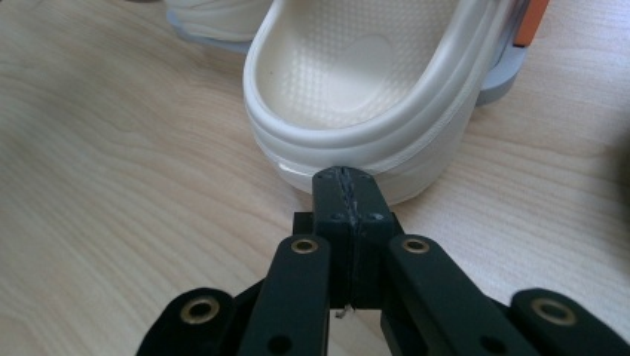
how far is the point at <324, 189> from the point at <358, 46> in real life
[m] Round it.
0.09
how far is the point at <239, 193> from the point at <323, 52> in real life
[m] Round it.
0.08
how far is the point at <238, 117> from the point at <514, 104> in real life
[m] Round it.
0.15
